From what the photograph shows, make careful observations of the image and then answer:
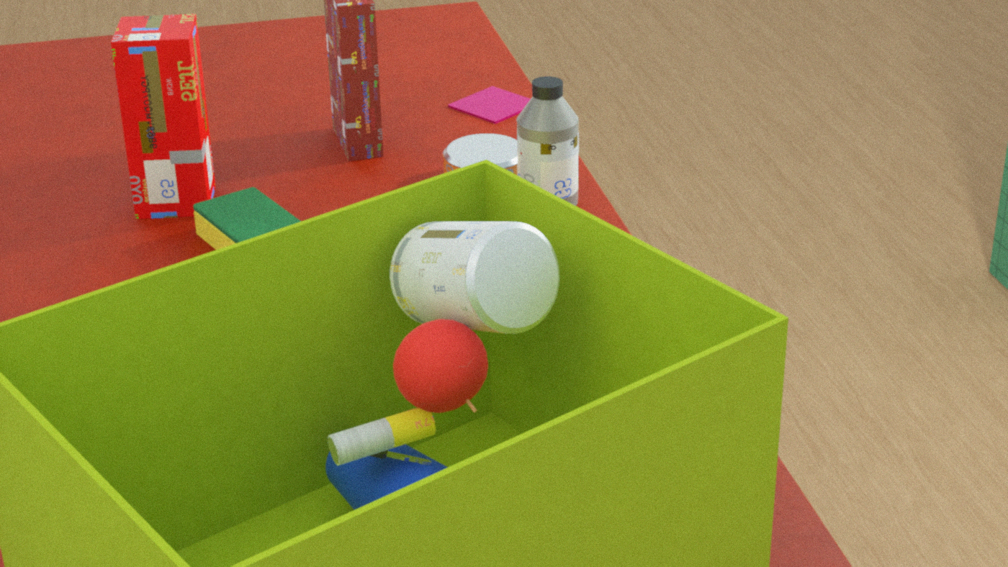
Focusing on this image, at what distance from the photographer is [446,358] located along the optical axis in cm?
105.8

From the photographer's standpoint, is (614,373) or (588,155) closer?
(614,373)

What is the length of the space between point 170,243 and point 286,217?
0.12 meters

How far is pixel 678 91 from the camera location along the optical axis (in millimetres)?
3771

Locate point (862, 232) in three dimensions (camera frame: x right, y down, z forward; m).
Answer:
(0.690, -0.098, 3.132)

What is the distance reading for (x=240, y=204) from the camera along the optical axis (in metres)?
1.56

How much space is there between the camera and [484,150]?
1.66 meters

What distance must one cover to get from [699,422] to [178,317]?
1.148ft

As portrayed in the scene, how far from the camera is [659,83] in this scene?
382.0 cm

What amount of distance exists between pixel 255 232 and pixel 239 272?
0.43 metres

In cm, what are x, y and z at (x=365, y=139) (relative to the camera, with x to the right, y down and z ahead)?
(-14.6, -15.2, 171.4)

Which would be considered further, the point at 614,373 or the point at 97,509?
the point at 614,373

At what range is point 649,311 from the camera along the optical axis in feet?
3.55

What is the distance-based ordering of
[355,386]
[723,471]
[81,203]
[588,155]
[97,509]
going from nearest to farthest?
1. [97,509]
2. [723,471]
3. [355,386]
4. [81,203]
5. [588,155]

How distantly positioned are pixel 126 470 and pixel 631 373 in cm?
34.7

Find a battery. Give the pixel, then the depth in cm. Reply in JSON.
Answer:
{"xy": [381, 435], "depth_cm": 108.1}

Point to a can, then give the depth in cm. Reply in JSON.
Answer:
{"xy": [476, 275], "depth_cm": 105.5}

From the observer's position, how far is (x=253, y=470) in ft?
3.80

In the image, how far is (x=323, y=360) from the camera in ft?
3.80
